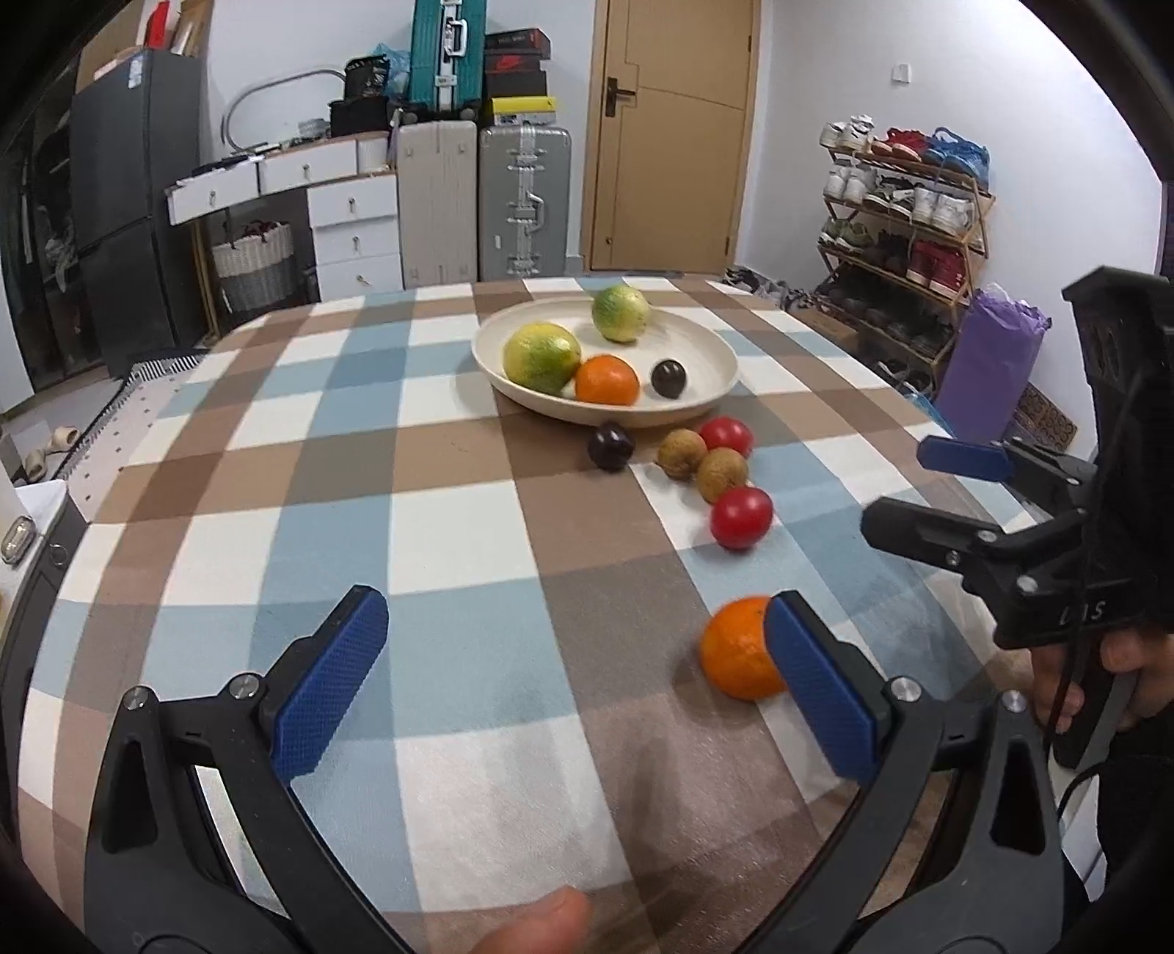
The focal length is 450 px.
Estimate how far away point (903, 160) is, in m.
0.935
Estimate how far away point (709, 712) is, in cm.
14.2
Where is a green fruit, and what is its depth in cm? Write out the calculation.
Position in the image: (544, 356)
Edges: (509, 340), (574, 373)
Apparent size = sqrt((574 - 509)^2 + (373 - 340)^2) = 73 px
Actual size: about 4.6 cm
Distance = focal length * actual size / apparent size = 450 * 4.6 / 73 = 28.4 cm
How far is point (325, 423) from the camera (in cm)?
27.4
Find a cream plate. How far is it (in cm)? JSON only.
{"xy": [711, 362], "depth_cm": 34.9}
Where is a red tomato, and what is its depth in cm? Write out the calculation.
Position in the image: (739, 518)
Edges: (742, 487), (742, 549)
Apparent size = 549 - 487 = 62 px
Actual size: about 2.9 cm
Distance = focal length * actual size / apparent size = 450 * 2.9 / 62 = 21.0 cm
